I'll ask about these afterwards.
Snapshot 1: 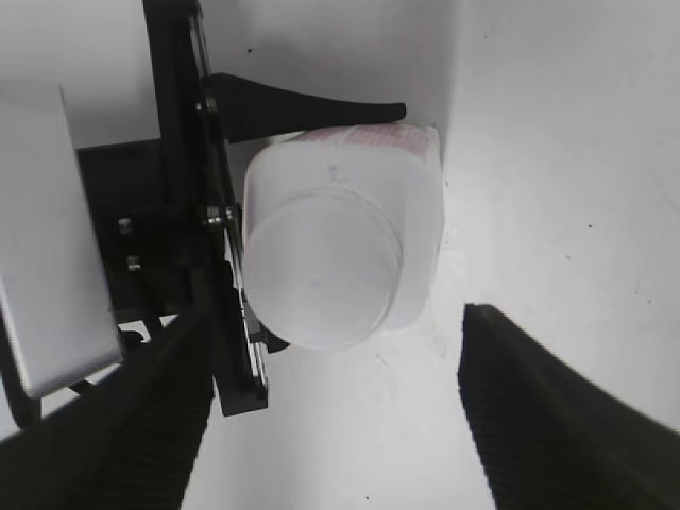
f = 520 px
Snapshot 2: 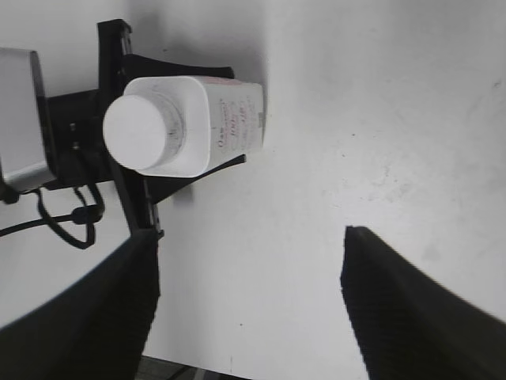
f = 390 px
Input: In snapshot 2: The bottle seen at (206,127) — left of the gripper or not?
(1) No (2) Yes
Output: 2
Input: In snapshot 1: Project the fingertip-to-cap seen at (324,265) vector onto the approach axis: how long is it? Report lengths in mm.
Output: 8 mm
